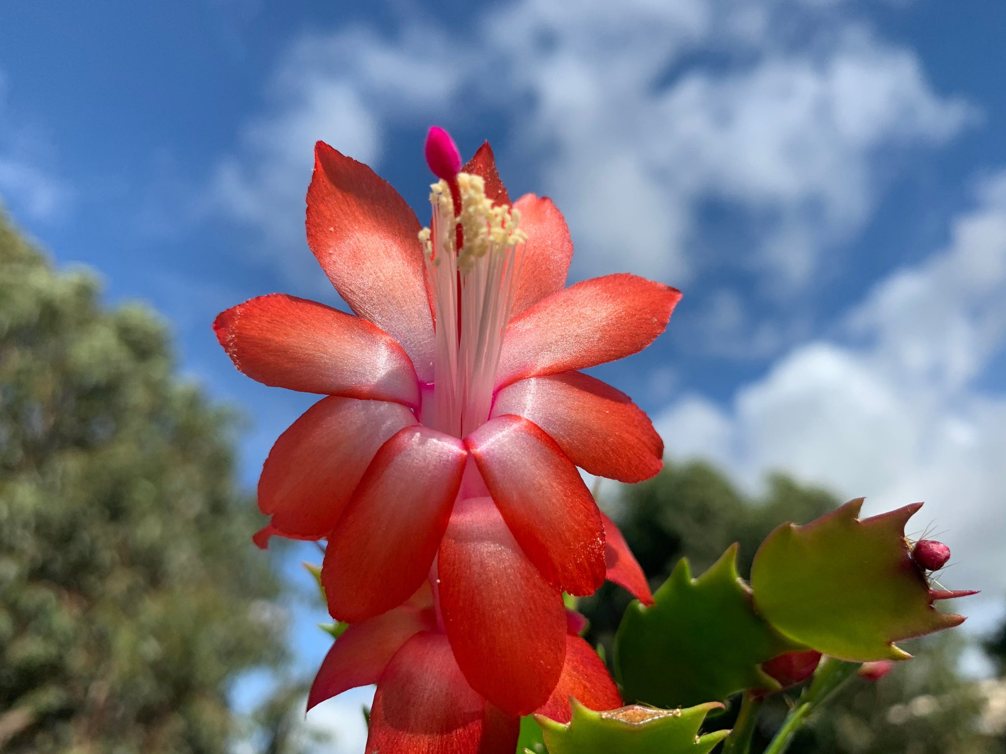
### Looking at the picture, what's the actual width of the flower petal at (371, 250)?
approx. 0.6 in

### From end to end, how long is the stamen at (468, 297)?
approx. 1.5 in

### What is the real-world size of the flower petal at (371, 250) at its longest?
approx. 1.5 in

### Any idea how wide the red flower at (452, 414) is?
approx. 2.1 in

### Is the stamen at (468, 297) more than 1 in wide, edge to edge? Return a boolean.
false

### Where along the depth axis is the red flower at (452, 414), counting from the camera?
approx. 4.7 in

